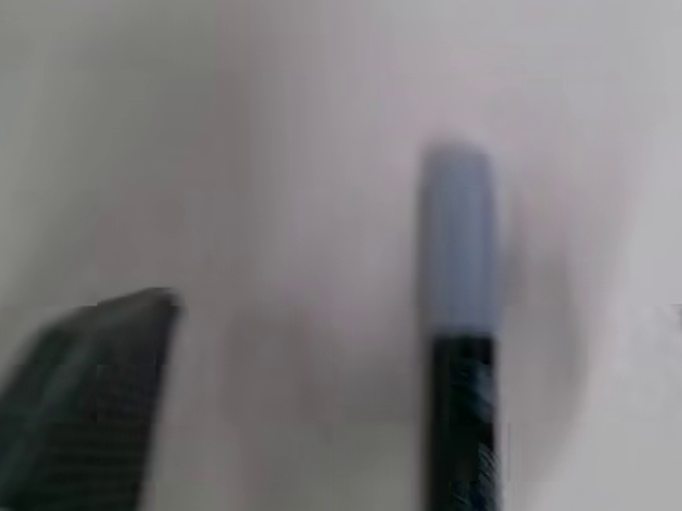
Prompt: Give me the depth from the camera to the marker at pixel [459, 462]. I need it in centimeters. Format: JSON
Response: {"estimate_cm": 10.0}

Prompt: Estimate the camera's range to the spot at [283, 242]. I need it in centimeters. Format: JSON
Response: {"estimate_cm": 11.7}

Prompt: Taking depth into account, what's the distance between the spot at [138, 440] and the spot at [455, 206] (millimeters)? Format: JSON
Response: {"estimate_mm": 67}

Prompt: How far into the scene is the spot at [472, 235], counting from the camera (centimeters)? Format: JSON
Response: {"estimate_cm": 12.1}

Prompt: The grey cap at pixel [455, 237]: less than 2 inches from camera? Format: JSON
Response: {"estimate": false}

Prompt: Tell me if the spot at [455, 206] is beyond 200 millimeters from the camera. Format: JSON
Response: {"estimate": false}

